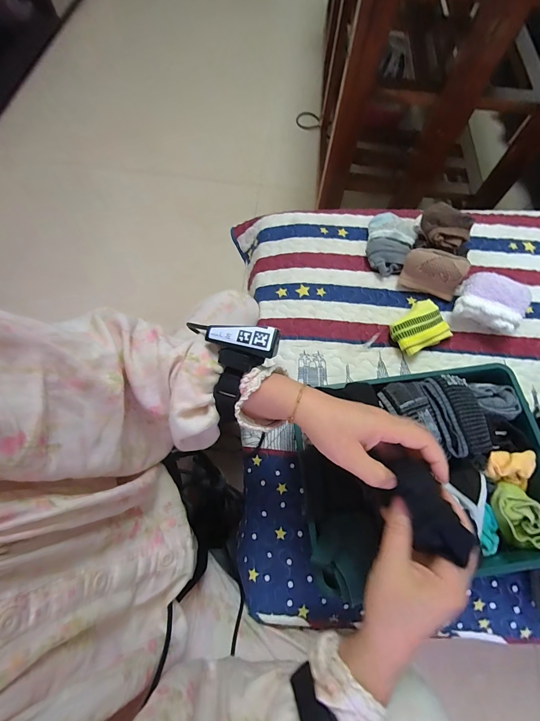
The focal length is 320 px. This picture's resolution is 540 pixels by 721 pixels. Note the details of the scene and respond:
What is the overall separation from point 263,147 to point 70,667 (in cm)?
182.8

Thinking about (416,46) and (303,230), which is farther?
(416,46)

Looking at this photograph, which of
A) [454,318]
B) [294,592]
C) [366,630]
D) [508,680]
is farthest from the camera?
[508,680]

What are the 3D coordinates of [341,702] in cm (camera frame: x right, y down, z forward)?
(5.2, 24.8, 23.0)

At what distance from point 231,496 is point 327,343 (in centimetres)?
33.4

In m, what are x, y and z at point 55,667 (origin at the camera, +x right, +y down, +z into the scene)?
(-0.149, 0.213, 0.220)

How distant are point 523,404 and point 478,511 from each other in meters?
0.160

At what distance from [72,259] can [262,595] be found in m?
1.974

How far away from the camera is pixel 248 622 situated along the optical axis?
0.414 m

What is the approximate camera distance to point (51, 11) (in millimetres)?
1719

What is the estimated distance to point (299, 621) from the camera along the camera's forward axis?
1.354 ft

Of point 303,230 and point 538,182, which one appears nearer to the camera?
point 303,230

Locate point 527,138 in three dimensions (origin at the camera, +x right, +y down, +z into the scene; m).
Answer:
(0.671, -0.580, 0.824)

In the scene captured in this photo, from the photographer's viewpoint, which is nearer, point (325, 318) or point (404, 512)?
point (404, 512)

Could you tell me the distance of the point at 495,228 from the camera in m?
0.645

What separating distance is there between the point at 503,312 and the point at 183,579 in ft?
1.898

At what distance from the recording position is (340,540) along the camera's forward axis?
1.119 feet

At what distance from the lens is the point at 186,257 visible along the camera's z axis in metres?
1.680

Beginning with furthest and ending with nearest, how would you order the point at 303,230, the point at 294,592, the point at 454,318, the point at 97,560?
the point at 303,230 > the point at 454,318 > the point at 294,592 > the point at 97,560

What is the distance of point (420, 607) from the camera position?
0.243m

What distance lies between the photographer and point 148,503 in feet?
1.221

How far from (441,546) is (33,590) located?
30.9cm

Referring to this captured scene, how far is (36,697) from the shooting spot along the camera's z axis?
0.198 meters
